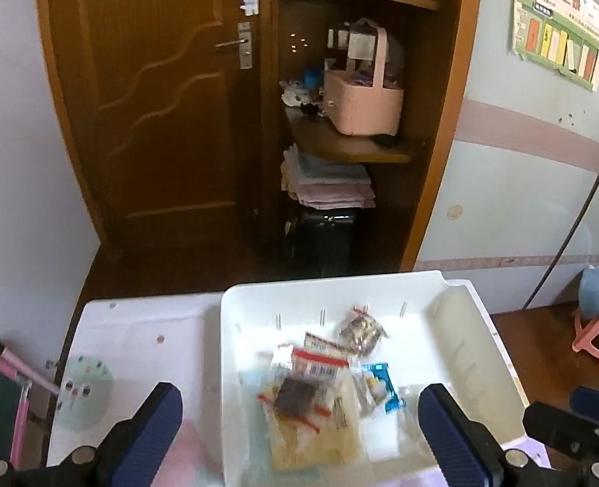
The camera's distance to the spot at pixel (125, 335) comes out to 426 millimeters.
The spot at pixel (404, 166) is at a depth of 889 millimeters.
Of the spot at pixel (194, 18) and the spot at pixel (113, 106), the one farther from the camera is the spot at pixel (113, 106).
